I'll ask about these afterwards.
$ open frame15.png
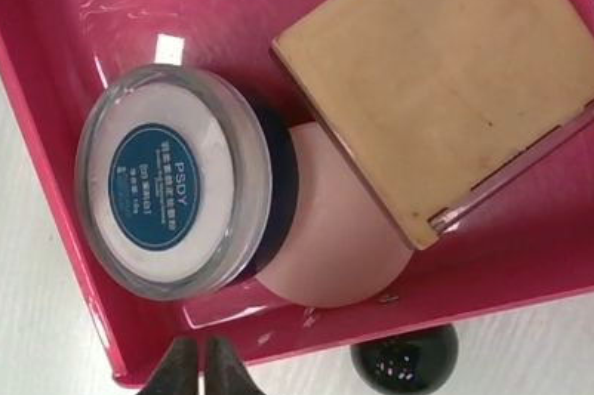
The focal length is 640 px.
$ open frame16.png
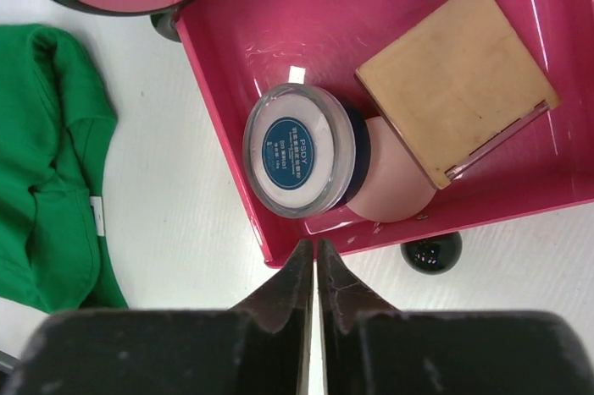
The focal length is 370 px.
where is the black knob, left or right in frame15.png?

right

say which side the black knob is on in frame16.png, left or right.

right

